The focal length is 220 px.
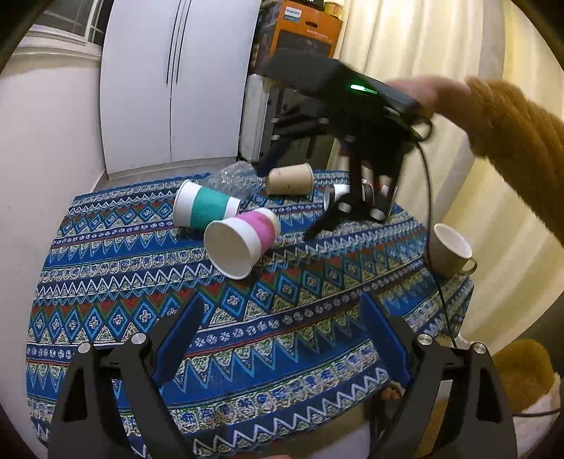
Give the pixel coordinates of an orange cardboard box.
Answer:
(306, 28)

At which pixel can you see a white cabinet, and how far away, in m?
[176, 84], 1.003 m

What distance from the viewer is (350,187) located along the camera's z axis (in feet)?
0.559

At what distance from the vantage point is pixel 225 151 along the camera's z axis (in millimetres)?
1499

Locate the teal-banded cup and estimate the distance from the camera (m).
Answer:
(204, 209), 0.292 m

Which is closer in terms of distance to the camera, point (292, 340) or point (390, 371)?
point (390, 371)

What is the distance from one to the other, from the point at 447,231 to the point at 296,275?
1.080 feet

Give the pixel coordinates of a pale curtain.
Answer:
[440,42]

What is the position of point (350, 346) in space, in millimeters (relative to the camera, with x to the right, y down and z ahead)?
(78, 128, 221)

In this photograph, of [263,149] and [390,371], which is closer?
[390,371]

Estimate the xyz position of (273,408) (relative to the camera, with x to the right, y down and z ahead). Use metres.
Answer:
(-0.009, 0.159, 0.156)

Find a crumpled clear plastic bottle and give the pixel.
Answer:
(236, 178)

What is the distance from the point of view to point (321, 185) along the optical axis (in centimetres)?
53.0

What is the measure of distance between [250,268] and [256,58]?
4.773 feet

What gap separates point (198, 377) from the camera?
6.59 inches

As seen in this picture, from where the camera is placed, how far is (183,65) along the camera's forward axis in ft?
3.073

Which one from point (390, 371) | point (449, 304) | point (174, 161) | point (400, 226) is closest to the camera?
point (390, 371)

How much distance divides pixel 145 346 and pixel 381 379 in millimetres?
239

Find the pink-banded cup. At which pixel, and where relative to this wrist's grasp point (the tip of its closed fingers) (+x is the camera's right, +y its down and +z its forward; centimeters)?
[243, 240], offset (-4.3, -3.0, 10.5)

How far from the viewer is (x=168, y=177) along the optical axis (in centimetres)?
128.3

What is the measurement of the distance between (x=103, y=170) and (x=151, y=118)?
49.5cm

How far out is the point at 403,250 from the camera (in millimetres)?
383

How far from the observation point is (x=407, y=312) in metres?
0.269
